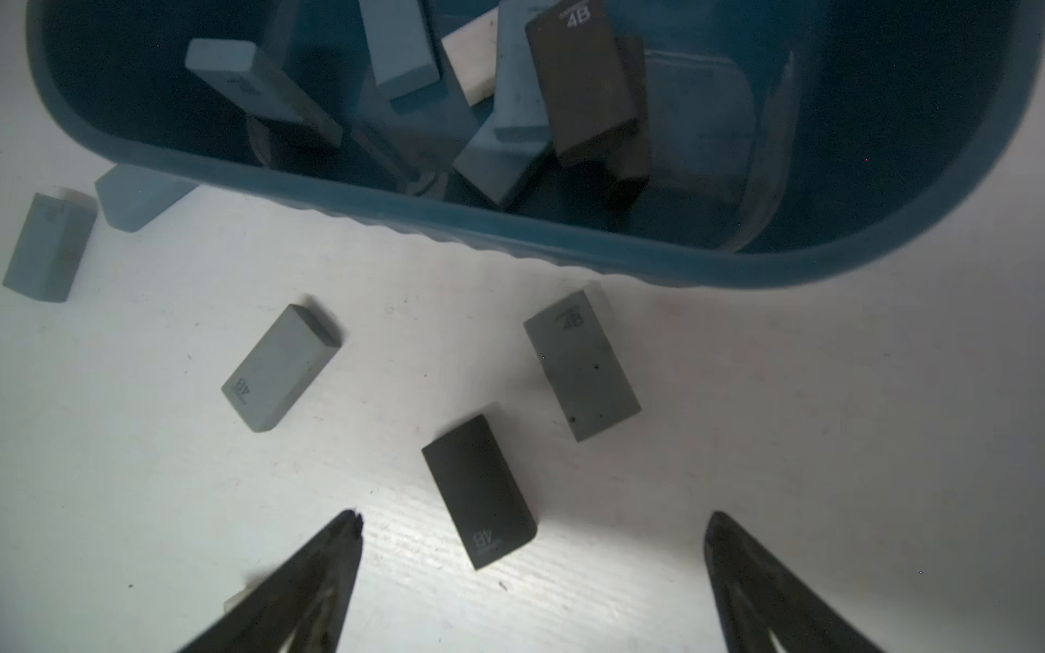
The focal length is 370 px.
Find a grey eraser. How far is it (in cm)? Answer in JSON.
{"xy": [295, 347], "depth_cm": 14.8}
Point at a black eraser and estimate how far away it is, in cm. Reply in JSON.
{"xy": [477, 486], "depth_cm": 13.2}
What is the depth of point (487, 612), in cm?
13.6
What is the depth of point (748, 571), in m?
0.076
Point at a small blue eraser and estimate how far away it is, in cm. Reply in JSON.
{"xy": [400, 23], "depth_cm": 14.9}
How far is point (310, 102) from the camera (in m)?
0.142
